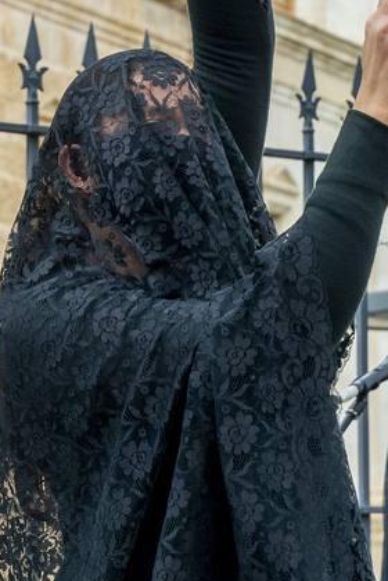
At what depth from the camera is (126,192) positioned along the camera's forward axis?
2.38 m

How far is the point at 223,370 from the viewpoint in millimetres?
2311

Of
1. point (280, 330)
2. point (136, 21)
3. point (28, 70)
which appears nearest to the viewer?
point (280, 330)

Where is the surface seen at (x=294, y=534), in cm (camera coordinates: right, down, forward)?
(10, 23, 230)

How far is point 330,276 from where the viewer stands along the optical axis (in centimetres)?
232

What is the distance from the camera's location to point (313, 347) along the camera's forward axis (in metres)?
2.33

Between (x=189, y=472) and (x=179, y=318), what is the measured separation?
0.49 ft

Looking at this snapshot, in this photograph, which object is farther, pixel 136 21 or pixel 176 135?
pixel 136 21

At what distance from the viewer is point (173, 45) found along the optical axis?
17778 millimetres

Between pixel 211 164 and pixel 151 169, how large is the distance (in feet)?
0.22

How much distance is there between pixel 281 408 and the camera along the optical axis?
2317mm

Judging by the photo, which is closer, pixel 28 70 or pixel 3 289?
pixel 3 289

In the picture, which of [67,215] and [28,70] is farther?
[28,70]

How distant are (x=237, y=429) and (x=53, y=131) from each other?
1.35 feet

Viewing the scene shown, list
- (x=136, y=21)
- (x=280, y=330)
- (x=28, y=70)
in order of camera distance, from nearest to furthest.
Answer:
(x=280, y=330), (x=28, y=70), (x=136, y=21)

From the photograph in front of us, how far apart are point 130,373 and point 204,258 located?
0.44 feet

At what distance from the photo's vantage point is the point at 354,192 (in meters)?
2.31

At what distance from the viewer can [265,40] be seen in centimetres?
283

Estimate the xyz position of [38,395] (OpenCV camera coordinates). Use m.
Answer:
(-0.16, 0.11, 2.44)

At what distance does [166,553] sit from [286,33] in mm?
17315

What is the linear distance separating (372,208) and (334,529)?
0.32 metres

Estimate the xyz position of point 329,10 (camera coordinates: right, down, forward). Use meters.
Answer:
(1.16, -2.40, 20.41)

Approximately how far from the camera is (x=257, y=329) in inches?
90.7
